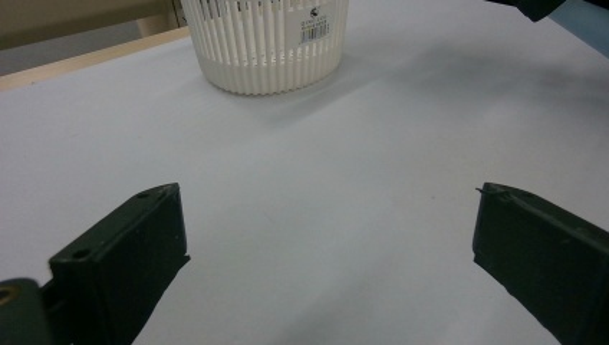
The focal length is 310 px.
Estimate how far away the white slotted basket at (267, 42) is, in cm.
28.3
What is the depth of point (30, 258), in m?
0.170
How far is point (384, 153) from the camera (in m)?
0.240
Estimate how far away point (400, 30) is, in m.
0.426
